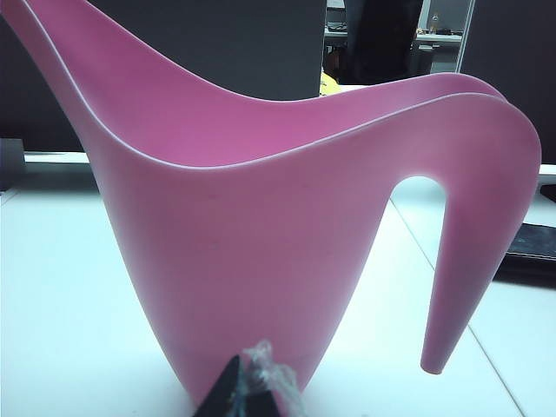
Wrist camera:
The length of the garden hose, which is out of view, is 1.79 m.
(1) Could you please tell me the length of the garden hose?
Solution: The garden hose is 1.79 m long.
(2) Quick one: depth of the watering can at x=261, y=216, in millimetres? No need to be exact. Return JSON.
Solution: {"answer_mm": 156}
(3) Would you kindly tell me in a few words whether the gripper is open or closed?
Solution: It appears closed
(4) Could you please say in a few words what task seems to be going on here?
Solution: Reaching for a pink object
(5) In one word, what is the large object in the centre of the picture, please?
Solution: Jug
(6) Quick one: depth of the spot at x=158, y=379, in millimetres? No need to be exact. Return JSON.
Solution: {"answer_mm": 280}
